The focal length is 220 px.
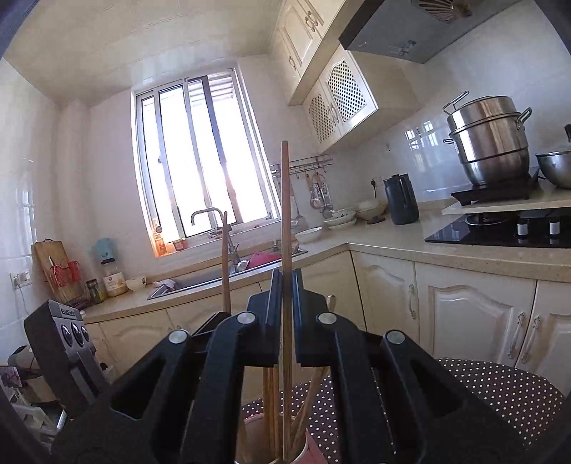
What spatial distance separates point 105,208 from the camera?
1.170 m

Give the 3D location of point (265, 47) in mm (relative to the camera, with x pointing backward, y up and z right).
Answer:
(-1433, 1455, -176)

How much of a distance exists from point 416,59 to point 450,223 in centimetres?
78.1

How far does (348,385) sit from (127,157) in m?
1.741

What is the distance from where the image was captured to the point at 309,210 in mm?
1542

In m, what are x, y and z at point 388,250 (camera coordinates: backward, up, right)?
(-0.695, -0.104, 0.348)

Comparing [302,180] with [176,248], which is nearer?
[176,248]

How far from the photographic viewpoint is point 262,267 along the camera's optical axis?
0.966 m

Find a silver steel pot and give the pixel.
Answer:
[489, 143]

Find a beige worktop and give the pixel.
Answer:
(393, 239)

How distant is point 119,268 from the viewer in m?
1.178

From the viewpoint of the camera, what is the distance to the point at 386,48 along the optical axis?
0.625 m

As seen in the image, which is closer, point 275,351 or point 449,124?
point 275,351

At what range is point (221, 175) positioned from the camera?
1528mm

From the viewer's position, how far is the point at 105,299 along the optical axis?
0.985 meters

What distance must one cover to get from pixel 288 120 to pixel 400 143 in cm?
82.6

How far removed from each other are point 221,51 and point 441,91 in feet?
5.186

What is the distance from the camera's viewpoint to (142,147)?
1.360 m

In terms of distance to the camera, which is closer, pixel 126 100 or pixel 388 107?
pixel 388 107
